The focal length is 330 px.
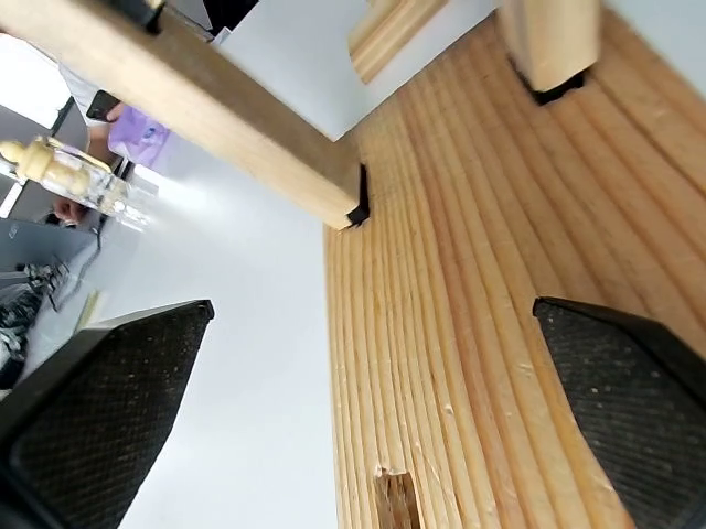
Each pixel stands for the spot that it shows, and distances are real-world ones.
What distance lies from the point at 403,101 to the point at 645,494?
0.709ft

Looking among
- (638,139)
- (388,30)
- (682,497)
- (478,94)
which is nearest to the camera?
(682,497)

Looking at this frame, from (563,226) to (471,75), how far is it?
0.359 feet

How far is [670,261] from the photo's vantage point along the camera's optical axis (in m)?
0.098

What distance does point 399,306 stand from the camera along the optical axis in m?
0.153

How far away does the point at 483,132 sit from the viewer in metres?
0.159

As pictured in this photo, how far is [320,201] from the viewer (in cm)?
18.1

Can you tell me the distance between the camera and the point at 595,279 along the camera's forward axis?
0.109m

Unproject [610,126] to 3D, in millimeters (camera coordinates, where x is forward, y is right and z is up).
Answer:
(123, 91, 59)

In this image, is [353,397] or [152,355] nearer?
[152,355]

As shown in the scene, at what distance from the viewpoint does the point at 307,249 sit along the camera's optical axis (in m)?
0.214

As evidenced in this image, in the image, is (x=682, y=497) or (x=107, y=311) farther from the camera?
(x=107, y=311)

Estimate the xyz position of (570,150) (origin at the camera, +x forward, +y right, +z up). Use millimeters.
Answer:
(129, 80, 52)

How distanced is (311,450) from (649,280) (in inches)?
5.74

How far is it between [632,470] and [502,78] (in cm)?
17.1

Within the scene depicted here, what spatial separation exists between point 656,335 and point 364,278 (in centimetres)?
12.4

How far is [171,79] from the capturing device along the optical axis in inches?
4.91

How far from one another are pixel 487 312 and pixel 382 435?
0.065 meters

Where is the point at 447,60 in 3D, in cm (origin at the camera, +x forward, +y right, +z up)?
(19.8, 4.9, 13.3)

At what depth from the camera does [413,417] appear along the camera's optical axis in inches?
5.14

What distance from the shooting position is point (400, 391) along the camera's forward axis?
0.451 ft

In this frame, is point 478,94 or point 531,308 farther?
point 478,94

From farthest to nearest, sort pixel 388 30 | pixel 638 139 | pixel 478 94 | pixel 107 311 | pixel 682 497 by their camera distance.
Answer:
pixel 107 311 > pixel 388 30 > pixel 478 94 > pixel 638 139 > pixel 682 497
